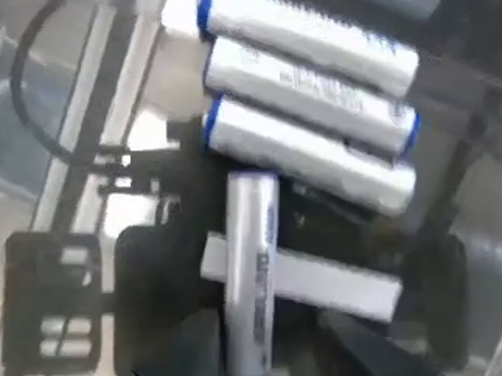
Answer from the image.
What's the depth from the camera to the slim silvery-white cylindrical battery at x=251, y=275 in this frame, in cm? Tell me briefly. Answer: The depth is 10.0 centimeters.
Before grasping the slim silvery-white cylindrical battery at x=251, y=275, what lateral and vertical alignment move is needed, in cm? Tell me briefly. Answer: Approximately 0.4 centimeters to the left and 1.6 centimeters up.
